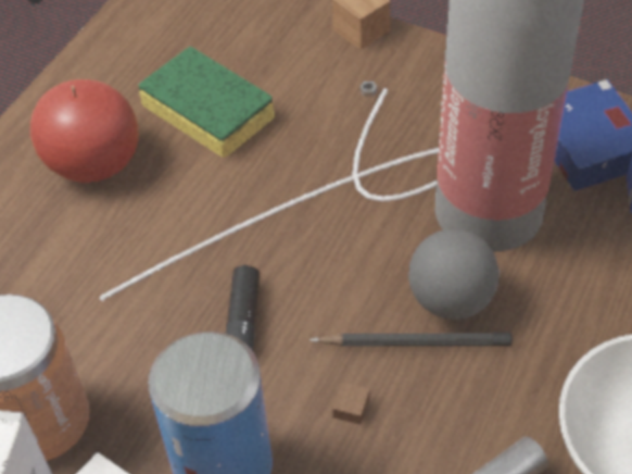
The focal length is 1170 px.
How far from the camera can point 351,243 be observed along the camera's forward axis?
92.4 centimetres

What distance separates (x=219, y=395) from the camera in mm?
702

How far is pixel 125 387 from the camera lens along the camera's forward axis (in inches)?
33.47

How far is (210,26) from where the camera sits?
3.557 feet

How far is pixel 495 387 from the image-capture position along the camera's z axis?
0.837 metres

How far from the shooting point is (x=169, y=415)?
69.8cm

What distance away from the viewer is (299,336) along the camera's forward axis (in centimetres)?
87.2
